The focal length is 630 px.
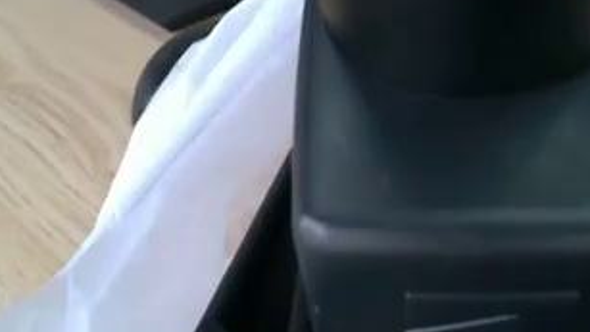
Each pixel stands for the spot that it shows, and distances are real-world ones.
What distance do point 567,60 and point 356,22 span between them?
21mm

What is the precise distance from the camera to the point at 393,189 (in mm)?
57

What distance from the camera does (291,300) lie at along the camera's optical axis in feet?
0.288

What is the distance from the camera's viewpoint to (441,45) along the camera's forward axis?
0.058 metres

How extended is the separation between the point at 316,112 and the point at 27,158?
0.253 m

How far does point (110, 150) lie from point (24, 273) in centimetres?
7.1

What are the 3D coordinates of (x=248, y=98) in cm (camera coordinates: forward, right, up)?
(14.2, -0.9, 1.5)

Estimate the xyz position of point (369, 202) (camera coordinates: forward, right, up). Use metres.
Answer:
(0.057, 0.007, -0.003)

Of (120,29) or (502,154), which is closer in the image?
(502,154)

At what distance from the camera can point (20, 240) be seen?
0.249 meters

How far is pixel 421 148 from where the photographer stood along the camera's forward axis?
2.34 inches

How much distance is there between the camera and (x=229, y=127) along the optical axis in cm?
14.2

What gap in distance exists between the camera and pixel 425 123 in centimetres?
6.1

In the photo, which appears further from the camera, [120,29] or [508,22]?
[120,29]

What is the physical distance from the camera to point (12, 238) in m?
0.251

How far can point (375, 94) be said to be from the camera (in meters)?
0.064

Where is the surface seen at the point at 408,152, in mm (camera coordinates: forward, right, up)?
(59, 11, 1)

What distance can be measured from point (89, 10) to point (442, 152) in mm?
379

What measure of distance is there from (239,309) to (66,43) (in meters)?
0.319
